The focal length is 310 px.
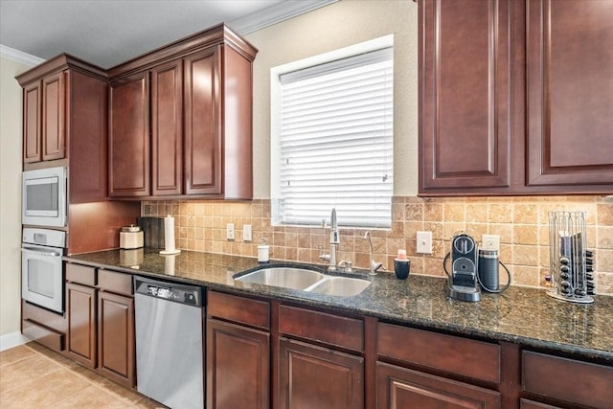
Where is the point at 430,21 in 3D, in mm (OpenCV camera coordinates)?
(573, -845, 1433)

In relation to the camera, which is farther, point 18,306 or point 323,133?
point 18,306

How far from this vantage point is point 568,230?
1.40 m

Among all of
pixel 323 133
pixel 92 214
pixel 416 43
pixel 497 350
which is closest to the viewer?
pixel 497 350

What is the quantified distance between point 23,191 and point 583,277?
415 cm

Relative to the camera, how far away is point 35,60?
119 inches

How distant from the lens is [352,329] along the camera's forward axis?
129cm

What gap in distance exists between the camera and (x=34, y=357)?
2.66 metres

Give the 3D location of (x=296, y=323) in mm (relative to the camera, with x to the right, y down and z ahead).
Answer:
(-46, 546, 1426)

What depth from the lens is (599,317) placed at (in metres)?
1.14

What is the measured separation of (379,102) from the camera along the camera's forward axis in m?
2.01

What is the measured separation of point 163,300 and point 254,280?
548mm

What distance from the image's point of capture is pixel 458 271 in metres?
1.38

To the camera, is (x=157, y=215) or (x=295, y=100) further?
(x=157, y=215)

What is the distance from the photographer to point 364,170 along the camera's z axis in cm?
208

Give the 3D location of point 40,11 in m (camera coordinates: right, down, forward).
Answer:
(-1.96, -1.42, 2.29)

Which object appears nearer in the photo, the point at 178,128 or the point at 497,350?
the point at 497,350

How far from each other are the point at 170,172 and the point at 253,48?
44.3 inches

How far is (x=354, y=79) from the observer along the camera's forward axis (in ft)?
6.91

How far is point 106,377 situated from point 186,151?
1744mm

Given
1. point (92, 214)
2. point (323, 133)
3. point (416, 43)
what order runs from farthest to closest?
point (92, 214), point (323, 133), point (416, 43)

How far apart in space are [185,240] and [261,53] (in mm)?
1688

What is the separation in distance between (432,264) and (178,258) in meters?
1.82
